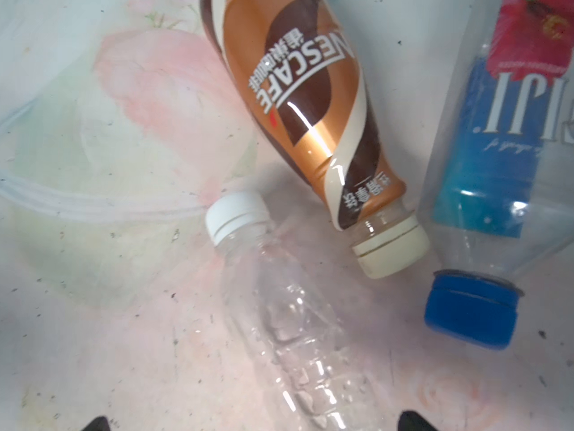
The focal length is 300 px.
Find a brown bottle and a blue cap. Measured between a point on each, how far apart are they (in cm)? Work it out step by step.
Brown bottle: at (272, 27), depth ≈ 13.5 cm
Blue cap: at (472, 305), depth ≈ 11.9 cm
Difference across the image ≈ 13.7 cm
Depth difference = 13.5 − 11.9 = 1.6 cm
Straight-line distance = √(difference across the image² + depth difference²) = √(13.7² + 1.6²) = 13.8 cm
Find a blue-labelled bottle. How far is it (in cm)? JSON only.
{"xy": [546, 70], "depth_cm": 11.2}
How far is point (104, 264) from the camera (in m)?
0.208
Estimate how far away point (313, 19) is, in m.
0.134
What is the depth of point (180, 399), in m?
0.181
